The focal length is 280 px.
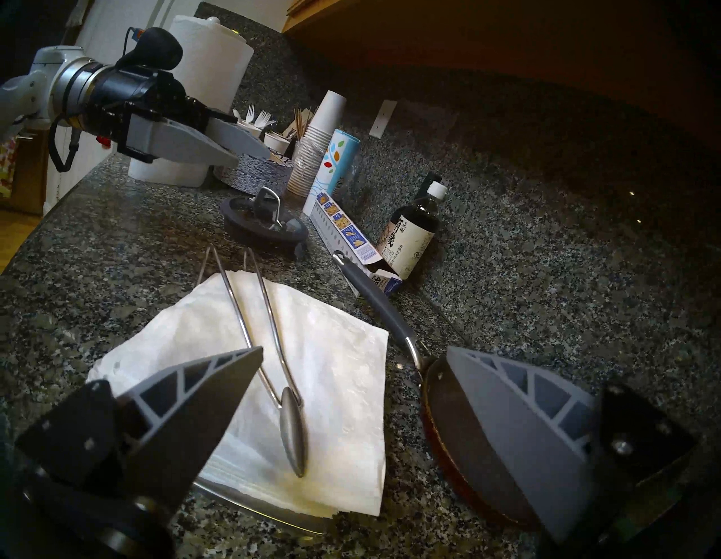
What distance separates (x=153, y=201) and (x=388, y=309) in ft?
1.31

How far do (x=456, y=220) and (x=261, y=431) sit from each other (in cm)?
48.9

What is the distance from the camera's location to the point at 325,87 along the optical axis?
3.359ft

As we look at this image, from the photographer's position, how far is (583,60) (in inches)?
10.87

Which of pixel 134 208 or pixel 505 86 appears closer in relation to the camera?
pixel 134 208

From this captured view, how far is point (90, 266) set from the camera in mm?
234

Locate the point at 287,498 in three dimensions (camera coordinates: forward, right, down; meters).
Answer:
(0.138, -0.039, 0.125)

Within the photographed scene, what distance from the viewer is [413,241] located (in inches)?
18.44

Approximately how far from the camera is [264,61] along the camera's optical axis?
2.888 feet

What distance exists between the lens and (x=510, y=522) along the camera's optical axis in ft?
0.55

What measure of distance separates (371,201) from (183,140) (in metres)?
0.61

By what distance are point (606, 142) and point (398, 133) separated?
0.49 meters

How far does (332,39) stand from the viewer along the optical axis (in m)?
0.73

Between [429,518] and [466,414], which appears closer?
[429,518]

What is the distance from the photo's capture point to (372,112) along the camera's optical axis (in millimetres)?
810

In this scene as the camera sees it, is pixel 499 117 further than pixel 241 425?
Yes

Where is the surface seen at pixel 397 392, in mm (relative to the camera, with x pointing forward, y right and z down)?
(293, 46, 126)

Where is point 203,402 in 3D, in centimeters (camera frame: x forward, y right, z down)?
(7.1, -4.3, 3.5)

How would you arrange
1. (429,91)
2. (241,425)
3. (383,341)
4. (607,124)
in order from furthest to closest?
(429,91), (607,124), (383,341), (241,425)

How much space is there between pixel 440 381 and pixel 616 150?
0.40 m

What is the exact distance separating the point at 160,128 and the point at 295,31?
3.016 ft

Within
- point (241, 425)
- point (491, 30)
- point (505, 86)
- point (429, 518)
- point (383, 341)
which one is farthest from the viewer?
point (505, 86)

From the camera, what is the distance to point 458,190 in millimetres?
525
